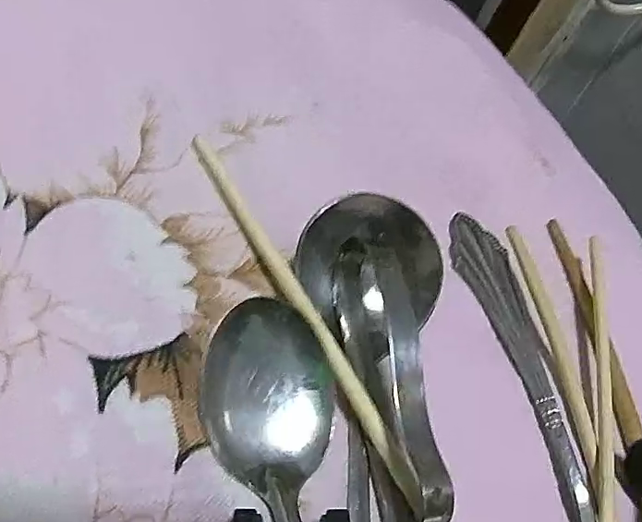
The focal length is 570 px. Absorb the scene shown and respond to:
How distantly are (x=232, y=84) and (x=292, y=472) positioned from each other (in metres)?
0.147

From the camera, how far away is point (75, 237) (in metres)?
0.141

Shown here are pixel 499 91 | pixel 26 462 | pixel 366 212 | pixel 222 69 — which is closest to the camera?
pixel 26 462

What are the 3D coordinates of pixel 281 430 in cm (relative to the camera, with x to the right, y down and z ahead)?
(-0.9, 3.8, 12.2)

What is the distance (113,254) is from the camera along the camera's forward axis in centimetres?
14.2

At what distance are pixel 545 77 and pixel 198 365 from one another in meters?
0.959

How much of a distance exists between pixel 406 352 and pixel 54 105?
13.7 cm

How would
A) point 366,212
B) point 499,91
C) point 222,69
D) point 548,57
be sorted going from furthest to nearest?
point 548,57 > point 499,91 > point 222,69 > point 366,212

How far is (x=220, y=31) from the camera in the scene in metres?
0.229

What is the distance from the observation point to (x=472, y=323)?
0.567ft

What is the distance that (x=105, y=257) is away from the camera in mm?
141

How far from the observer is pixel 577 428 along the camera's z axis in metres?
0.157

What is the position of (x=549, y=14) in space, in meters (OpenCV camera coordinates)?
(0.383, -0.435, 0.848)

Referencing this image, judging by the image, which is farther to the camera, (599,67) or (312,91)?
(599,67)

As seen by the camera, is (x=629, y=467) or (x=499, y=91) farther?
(x=499, y=91)

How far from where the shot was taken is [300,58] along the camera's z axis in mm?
236

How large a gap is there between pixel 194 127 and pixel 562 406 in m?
0.149

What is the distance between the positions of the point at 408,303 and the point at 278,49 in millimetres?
139

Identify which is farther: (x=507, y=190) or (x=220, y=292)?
(x=507, y=190)

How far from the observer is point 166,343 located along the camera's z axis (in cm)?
13.3

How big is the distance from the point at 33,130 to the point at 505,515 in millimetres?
180

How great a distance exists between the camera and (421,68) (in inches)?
10.71

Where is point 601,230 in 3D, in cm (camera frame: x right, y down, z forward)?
(12.8, -1.9, 23.8)
